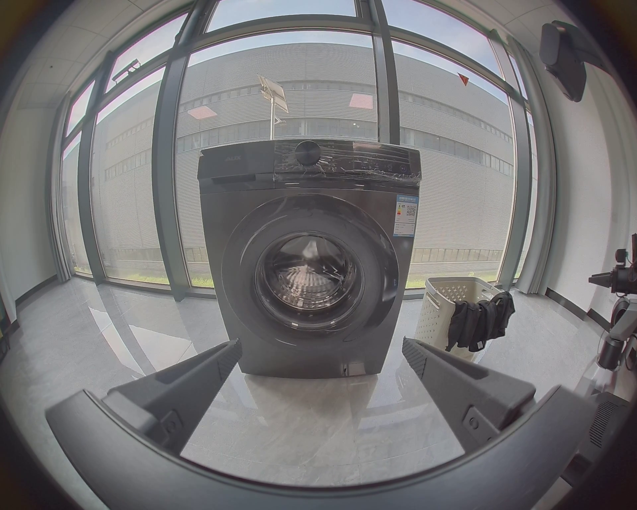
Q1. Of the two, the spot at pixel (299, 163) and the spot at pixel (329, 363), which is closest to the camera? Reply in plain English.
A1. Closer: the spot at pixel (299, 163)

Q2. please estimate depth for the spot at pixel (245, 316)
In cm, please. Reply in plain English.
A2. About 51 cm.

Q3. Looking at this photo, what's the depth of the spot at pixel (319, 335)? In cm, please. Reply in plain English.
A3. 54 cm.

